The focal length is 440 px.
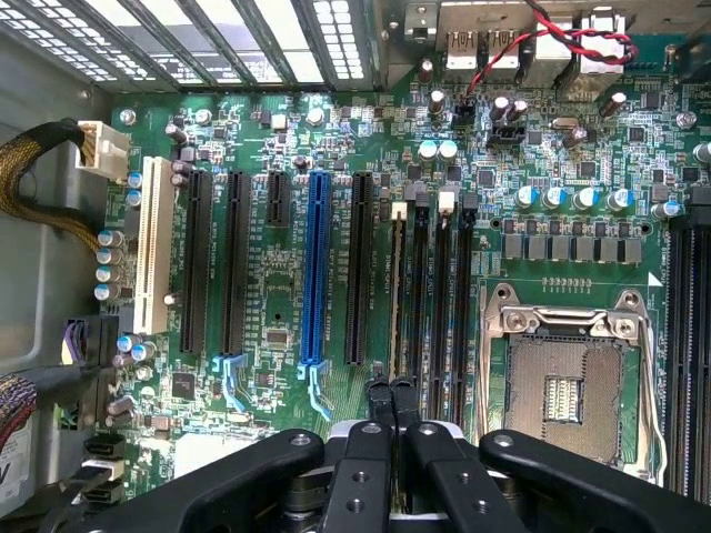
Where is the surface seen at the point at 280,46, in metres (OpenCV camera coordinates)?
(-0.031, -0.094, 0.180)

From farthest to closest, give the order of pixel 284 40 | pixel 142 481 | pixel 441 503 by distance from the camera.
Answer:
pixel 142 481
pixel 284 40
pixel 441 503

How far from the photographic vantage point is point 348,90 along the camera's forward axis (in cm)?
21.3

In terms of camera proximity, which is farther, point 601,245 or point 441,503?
point 601,245

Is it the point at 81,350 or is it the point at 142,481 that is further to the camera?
the point at 142,481

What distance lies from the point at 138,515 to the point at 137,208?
0.595ft

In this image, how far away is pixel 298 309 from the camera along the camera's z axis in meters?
0.21

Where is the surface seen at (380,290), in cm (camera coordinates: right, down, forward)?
(1.2, 0.9, 20.8)

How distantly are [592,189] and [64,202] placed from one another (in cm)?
24.8

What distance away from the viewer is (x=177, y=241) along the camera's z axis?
221mm

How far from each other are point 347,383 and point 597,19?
7.36 inches

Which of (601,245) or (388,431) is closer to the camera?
(388,431)

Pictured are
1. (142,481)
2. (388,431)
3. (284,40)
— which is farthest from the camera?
(142,481)

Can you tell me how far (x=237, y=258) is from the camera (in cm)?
21.4

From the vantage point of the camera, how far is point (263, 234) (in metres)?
0.22

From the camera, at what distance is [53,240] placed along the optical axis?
20.4 cm

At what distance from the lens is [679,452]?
0.19 meters

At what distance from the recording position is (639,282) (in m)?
0.20

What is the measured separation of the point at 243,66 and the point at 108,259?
115mm

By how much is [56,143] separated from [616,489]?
8.24 inches

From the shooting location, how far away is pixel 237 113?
0.22 m

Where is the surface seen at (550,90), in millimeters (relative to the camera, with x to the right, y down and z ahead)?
(92, -85, 203)

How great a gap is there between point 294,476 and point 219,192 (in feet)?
0.53
